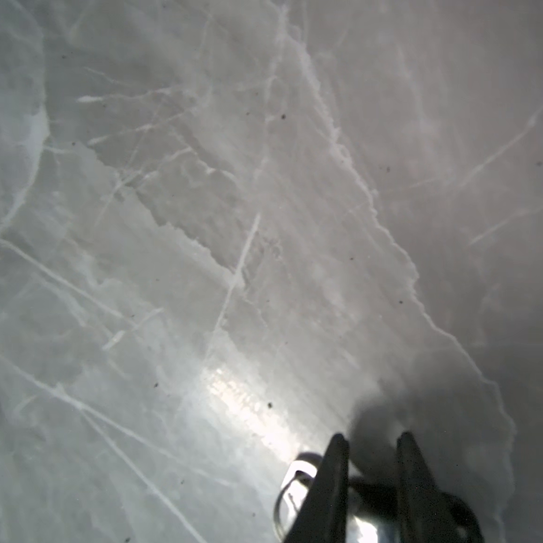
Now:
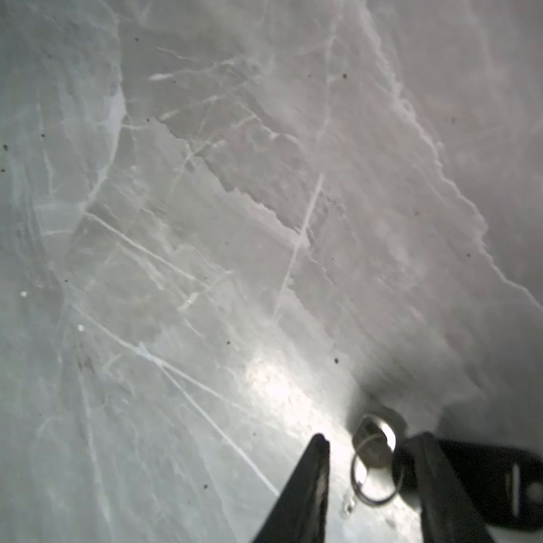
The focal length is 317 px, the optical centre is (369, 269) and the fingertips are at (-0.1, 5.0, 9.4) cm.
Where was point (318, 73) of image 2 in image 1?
[256, 111]
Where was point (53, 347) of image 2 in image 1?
out of view
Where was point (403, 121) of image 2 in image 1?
[340, 167]
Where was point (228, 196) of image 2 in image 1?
[160, 230]
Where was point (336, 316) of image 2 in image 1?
[271, 359]
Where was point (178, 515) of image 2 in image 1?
out of view
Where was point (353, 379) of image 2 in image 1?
[286, 424]
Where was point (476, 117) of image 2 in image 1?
[409, 168]
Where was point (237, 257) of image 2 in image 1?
[168, 295]
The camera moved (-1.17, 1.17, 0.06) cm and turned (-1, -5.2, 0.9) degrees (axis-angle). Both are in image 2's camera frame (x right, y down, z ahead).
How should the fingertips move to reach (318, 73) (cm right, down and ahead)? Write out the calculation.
In image 1: (256, 111)
Lens distortion: small
With the camera's turn undone = (256, 111) rotated by (1, 5.2, -0.9) degrees = (284, 110)
Parallax in y = 110 - 73 = 37 px
Pixels from centre = 110 - 269 = -159 px
Depth = (focal length * move down - pixels from centre * move ahead) / parallax = (317 * 1.17 - (-159) * 0.06) / 37 = (370.89 - (-9.54)) / 37 = 380.43 / 37 = 10.3 cm
Right of the camera ~ -1.7 cm
Down from the camera ~ -6.0 cm
Offset = (right, down, depth) - fingertips = (-1.7, -6.0, 10.3) - (-0.1, 5.0, 9.4) = (-1.6, -11.0, 0.9) cm
Between the fingers? no
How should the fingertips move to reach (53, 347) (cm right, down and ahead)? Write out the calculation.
In image 1: out of view, so can't triangulate
Depth by eye ~ 14.4 cm
Right of the camera ~ -14.5 cm
Down from the camera ~ 3.3 cm
Offset = (right, down, depth) - fingertips = (-14.5, 3.3, 14.4) - (-0.1, 5.0, 9.4) = (-14.4, -1.7, 5.0) cm
Between the fingers? no
